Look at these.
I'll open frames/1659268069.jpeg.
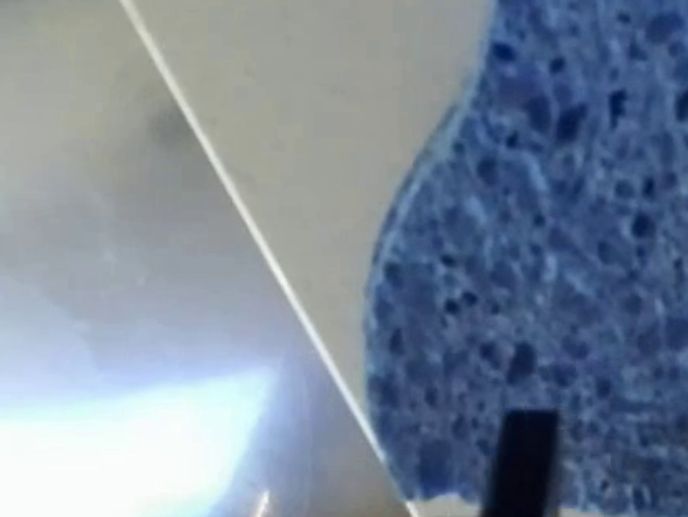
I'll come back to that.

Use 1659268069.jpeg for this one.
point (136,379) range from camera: 0.423 m
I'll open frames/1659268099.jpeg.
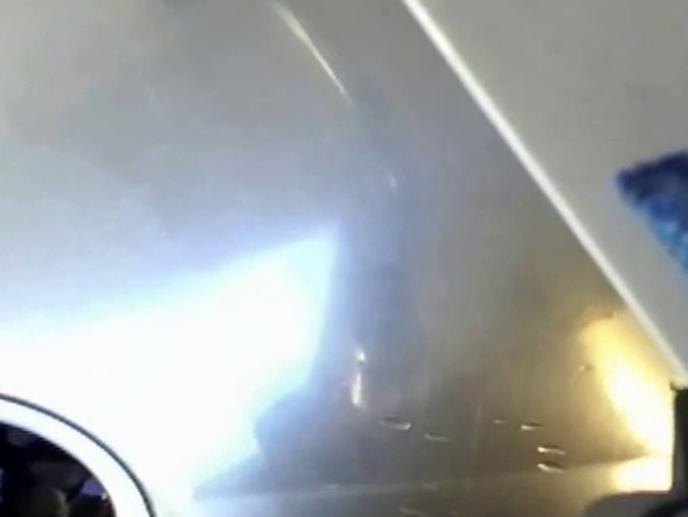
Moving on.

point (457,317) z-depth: 0.376 m
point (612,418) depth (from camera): 0.391 m
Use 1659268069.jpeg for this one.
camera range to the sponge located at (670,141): 0.159 m
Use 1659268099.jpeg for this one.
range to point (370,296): 0.376 m
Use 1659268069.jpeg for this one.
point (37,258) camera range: 0.409 m
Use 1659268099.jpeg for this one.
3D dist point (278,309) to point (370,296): 0.029 m
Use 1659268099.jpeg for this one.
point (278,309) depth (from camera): 0.382 m
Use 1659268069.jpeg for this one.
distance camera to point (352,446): 0.420 m
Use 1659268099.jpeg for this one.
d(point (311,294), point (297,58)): 0.077 m
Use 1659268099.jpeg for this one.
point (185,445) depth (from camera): 0.417 m
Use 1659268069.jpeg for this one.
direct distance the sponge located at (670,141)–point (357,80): 0.049 m
